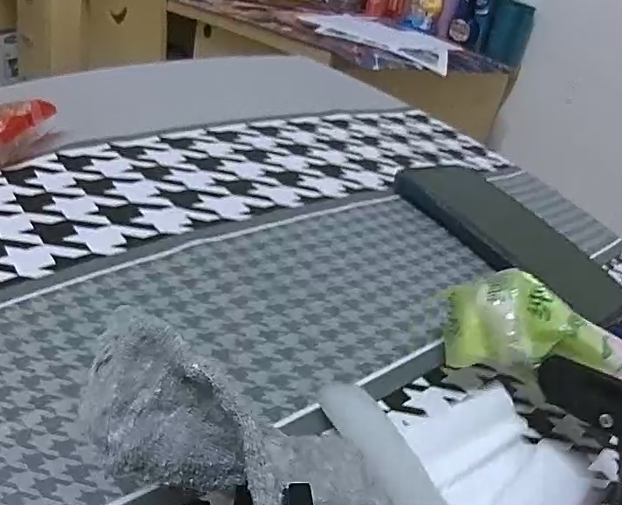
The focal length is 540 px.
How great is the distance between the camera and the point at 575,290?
27.3 cm

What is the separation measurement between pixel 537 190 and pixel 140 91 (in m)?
0.335

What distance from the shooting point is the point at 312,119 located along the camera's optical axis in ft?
1.405

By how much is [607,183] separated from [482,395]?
969mm

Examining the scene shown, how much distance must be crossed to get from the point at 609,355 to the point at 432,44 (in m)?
0.863

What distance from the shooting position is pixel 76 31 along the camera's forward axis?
1535mm

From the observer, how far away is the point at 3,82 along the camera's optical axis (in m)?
2.069

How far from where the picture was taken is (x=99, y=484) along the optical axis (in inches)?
5.48

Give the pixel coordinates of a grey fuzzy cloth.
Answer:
[180,409]

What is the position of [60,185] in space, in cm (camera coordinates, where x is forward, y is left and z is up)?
(27.4, 13.6, 4.2)

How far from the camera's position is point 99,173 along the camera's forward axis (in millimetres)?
292

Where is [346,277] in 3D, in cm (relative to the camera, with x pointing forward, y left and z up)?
(25.3, -1.7, -1.2)

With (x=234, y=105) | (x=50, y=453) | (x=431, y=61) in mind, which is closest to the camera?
(x=50, y=453)

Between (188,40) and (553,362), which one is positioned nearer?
(553,362)

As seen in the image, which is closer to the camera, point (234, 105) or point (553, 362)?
point (553, 362)

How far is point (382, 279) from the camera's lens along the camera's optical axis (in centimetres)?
25.8

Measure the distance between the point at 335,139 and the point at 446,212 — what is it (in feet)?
0.400

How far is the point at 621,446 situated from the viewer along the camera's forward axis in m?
0.134
